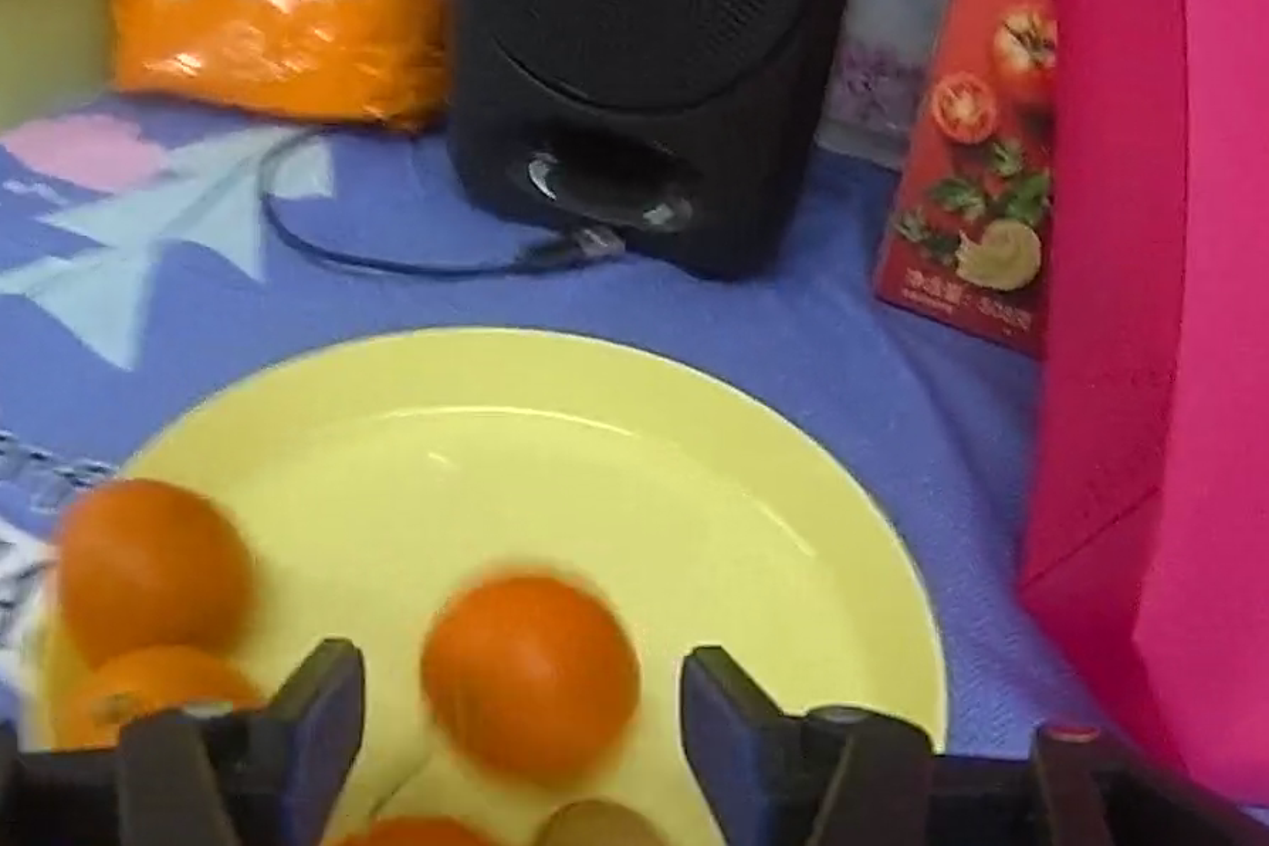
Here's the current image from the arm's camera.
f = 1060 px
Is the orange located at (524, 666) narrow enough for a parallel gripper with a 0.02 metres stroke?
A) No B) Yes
A)
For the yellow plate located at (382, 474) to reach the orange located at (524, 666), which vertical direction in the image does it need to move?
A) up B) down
B)
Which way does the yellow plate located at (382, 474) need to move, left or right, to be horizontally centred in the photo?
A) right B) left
A)
